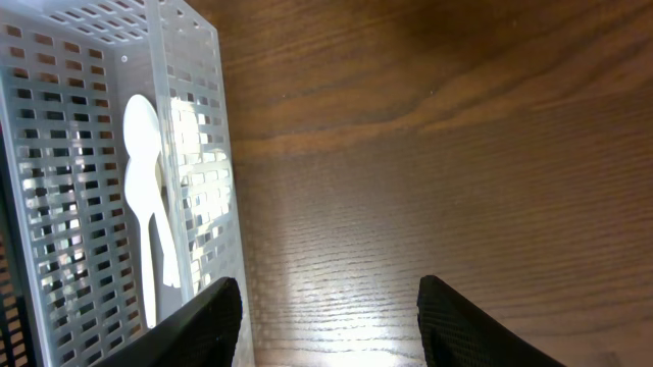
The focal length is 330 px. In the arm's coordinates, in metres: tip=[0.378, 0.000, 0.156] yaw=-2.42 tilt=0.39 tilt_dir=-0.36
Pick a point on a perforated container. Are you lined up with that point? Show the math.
Perforated container: at (92, 52)
Spot straight below the gripper: (365, 209)
Error right in the picture: about -0.235 m
Error up in the picture: about 0.131 m
Picture right, in the arm's axes = (cos(yaw), sin(yaw)) = (cos(-2.42), sin(-2.42)) = (-0.751, -0.661)
Picture up, in the arm's axes = (-sin(yaw), cos(yaw)) = (0.661, -0.751)
Move = error right * picture right + error up * picture up = -0.235 * (-0.751, -0.661) + 0.131 * (0.661, -0.751) = (0.263, 0.057) m
New position = tip + move = (0.378, 0.000) + (0.263, 0.057) = (0.641, 0.057) m
Length of the move = sqrt(0.263^2 + 0.057^2) = 0.269 m
Lined up (within 0.02 m)? 0.269 >= 0.02, so no
